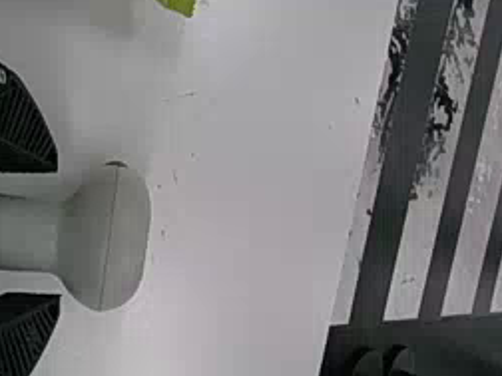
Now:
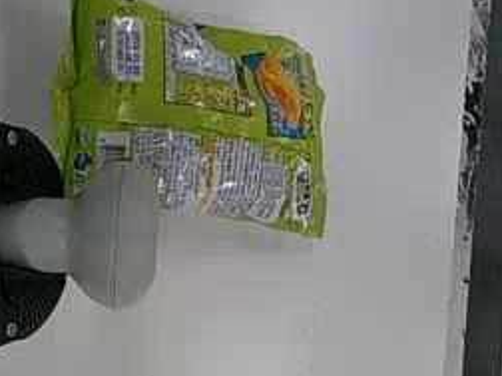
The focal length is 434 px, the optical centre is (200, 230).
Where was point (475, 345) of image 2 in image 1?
[367, 274]
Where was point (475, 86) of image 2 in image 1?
[406, 12]
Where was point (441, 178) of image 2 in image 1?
[373, 13]
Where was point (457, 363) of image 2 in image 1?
[349, 290]
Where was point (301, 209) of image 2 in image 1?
out of view
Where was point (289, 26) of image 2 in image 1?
out of view
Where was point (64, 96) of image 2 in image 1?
out of view
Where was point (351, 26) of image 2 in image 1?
out of view
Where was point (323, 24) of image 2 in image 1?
out of view
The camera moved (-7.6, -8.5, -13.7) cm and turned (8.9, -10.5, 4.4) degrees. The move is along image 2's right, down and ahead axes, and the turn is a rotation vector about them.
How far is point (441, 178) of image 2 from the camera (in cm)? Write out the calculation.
In image 1: (373, 13)
Lens distortion: small
With the camera's turn undone = (373, 13) rotated by (-8.9, 10.5, -4.4) degrees = (442, 61)
Parallax in y = 61 - 178 = -117 px
Pixels from centre = 61 - 230 = -169 px
Depth = (focal length × move down - pixels from centre × move ahead) / parallax = (434 × (-8.5) - (-169) × (-13.7)) / (-117) = (-3689 - 2315.3) / (-117) = -6004.3 / (-117) = 51.3 cm
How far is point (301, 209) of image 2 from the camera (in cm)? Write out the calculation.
In image 1: out of view, so can't triangulate
Depth ≈ 35.9 cm
